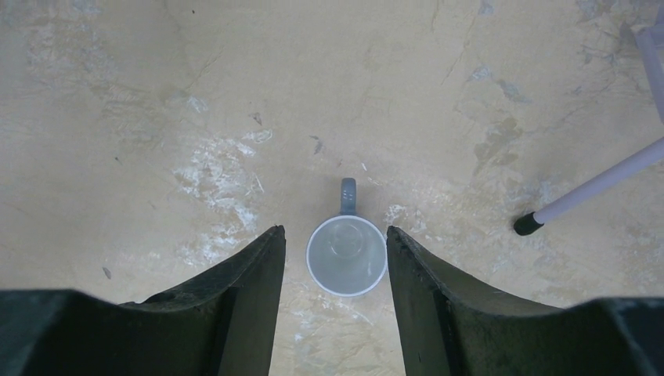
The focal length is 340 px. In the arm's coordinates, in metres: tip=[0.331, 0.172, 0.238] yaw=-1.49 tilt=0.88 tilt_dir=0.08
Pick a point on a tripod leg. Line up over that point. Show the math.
Tripod leg: pixel (596, 184)
Spot straight below the gripper: (336, 233)
Offset right in the picture ≈ 0.228 m
Offset up in the picture ≈ 0.044 m
Picture right, in the arm's axes = (cos(yaw), sin(yaw)) = (cos(-1.49), sin(-1.49)) = (0.081, -0.997)
Picture up, in the arm's axes = (-sin(yaw), cos(yaw)) = (0.997, 0.081)
Move = offset right × picture right + offset up × picture up = 0.228 × (0.081, -0.997) + 0.044 × (0.997, 0.081) = (0.062, -0.224) m
New position = tip + move = (0.331, 0.172) + (0.062, -0.224) = (0.393, -0.052) m
Length of the move = √(0.062² + (-0.224)²) = 0.232 m
Lined up to begin with (within 0.02 m)? 0.232 ≥ 0.02, so no
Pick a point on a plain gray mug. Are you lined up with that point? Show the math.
Plain gray mug: pixel (347, 254)
Spot straight below the gripper: (336, 233)
Offset right in the picture ≈ 0.009 m
Offset up in the picture ≈ -0.020 m
Picture right, in the arm's axes = (cos(yaw), sin(yaw)) = (cos(-1.49), sin(-1.49)) = (0.081, -0.997)
Picture up, in the arm's axes = (-sin(yaw), cos(yaw)) = (0.997, 0.081)
Move = offset right × picture right + offset up × picture up = 0.009 × (0.081, -0.997) + (-0.020) × (0.997, 0.081) = (-0.019, -0.011) m
New position = tip + move = (0.331, 0.172) + (-0.019, -0.011) = (0.312, 0.161) m
Length of the move = √((-0.019)² + (-0.011)²) = 0.022 m
Lined up (within 0.02 m)? 0.022 ≥ 0.02, so no
